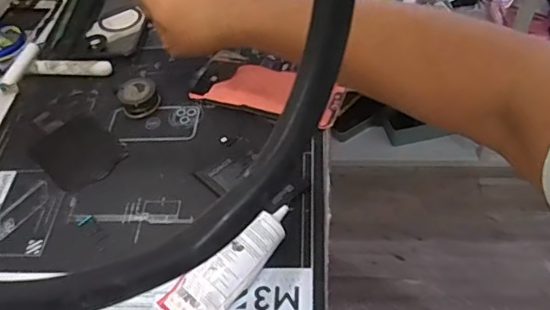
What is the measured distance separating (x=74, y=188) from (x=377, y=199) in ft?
3.481

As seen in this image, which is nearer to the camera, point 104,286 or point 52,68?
point 104,286

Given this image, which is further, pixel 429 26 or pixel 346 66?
pixel 346 66

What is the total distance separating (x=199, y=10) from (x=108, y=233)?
21.3 cm

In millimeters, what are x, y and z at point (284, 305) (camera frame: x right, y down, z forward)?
(7, 113, 395)

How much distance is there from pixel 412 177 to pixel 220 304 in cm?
109.1

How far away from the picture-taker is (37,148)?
0.529 metres

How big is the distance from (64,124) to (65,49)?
126 millimetres

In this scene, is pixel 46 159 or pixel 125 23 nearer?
pixel 46 159

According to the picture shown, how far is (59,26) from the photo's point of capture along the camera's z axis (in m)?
0.662

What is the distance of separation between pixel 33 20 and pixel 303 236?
0.512 metres

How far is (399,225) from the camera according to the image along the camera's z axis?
4.666 feet

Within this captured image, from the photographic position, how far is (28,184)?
50.1cm

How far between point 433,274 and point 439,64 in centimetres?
96.4

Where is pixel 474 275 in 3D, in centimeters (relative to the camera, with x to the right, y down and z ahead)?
(46.1, 27.9, 121.5)

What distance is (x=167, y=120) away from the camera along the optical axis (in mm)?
540

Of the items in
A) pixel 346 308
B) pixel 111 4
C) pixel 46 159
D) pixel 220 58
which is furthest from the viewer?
pixel 346 308

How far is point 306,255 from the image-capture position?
42.3 cm

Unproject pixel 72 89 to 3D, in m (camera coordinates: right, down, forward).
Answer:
(-0.224, -0.073, 0.582)

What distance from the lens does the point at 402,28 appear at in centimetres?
38.2

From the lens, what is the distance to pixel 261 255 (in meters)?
0.404

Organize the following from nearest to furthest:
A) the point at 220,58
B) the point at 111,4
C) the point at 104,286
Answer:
the point at 104,286 → the point at 220,58 → the point at 111,4

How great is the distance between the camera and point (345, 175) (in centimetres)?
145.1
